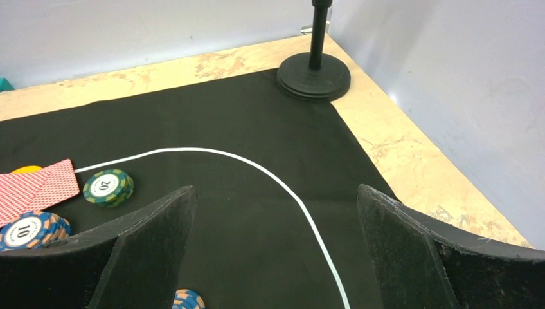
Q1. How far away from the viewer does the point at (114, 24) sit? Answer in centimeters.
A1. That's 41.8 cm.

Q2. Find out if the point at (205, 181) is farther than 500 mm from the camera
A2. No.

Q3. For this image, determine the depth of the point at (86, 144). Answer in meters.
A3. It's roughly 0.338 m from the lens.

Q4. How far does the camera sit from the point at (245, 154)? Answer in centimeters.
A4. Estimated at 33.0 cm.

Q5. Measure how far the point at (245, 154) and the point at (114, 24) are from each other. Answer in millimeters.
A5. That's roughly 301 mm.

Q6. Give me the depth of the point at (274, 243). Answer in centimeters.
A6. It's roughly 26.1 cm from the lens.

